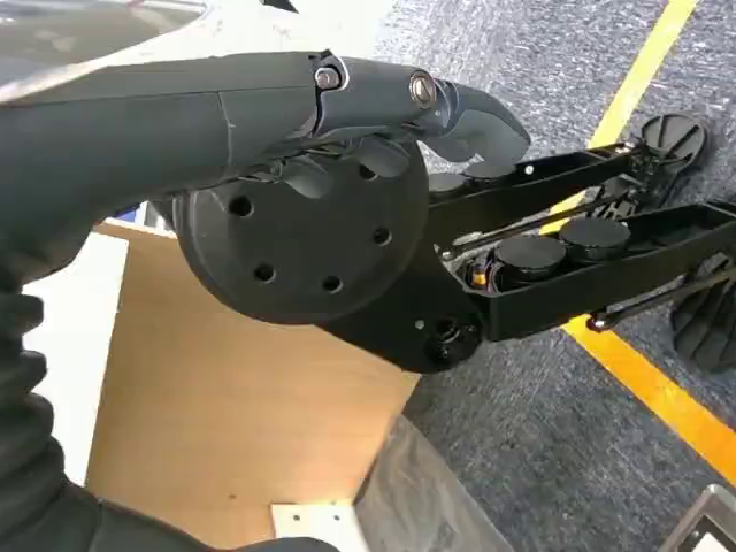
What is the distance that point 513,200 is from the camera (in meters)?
0.546

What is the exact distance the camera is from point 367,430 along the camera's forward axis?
3.369 ft

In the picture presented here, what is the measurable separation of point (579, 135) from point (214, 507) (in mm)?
970

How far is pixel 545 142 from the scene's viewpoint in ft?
2.830

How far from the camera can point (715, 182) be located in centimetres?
57.9

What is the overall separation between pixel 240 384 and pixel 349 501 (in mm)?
439

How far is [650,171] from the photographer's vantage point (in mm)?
615

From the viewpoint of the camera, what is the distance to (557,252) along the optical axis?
0.392 meters

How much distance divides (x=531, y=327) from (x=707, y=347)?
289 mm

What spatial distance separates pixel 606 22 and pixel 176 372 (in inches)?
35.67

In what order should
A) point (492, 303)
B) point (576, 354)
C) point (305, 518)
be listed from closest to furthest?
point (492, 303)
point (576, 354)
point (305, 518)

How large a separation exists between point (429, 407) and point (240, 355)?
386mm

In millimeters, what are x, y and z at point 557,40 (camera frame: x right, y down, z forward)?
(343, -427, 879)

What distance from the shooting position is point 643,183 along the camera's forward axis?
0.611 m

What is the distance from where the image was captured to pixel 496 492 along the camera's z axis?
785 millimetres

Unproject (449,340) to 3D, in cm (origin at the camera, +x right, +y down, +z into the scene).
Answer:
(5.9, 4.8, 35.9)

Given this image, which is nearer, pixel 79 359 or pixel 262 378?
pixel 79 359

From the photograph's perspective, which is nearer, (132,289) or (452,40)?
(132,289)

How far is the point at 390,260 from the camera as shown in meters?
0.238

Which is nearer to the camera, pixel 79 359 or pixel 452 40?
pixel 79 359

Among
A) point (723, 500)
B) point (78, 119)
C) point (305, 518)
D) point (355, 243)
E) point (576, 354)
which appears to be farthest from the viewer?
point (305, 518)

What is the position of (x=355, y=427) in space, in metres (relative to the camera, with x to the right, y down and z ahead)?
(-0.025, 0.311, 1.012)

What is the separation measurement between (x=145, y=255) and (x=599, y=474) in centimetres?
69.2
